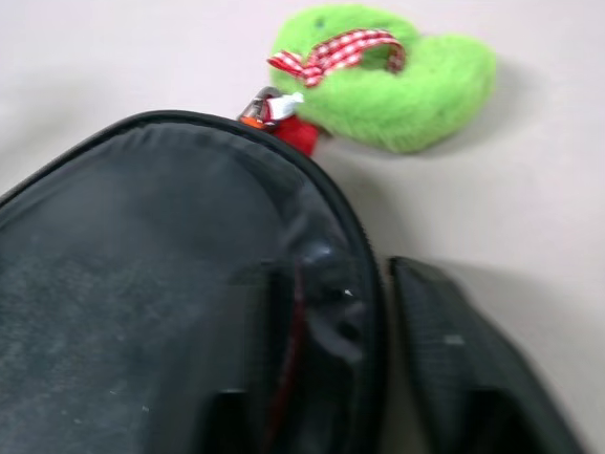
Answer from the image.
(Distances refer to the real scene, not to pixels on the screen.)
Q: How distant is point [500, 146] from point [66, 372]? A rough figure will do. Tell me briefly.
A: Looks like 14 centimeters.
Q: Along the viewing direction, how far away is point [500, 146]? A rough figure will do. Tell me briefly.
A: 13 centimeters from the camera.
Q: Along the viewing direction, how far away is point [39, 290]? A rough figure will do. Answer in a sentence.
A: I'd say 12 centimeters.
